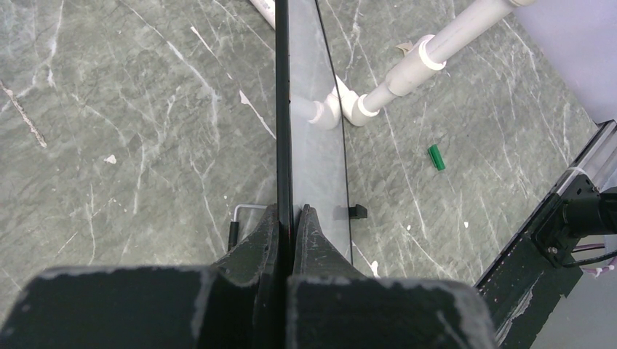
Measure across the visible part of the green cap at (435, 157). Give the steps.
Physical size ≈ 4.1 cm
Edges: (431, 146), (441, 170)
Size in pixels = √((441 - 431)² + (170 - 146)²) = 26 px
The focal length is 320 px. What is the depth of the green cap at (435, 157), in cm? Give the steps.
Depth = focal length × physical size / size in pixels = 320 × 4.1 / 26 = 50.5 cm
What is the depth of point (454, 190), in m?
0.500
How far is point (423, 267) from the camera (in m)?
0.452
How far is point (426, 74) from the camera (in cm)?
32.1
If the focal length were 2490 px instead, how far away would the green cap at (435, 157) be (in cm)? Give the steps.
Depth = focal length × physical size / size in pixels = 2490 × 4.1 / 26 = 392.7 cm
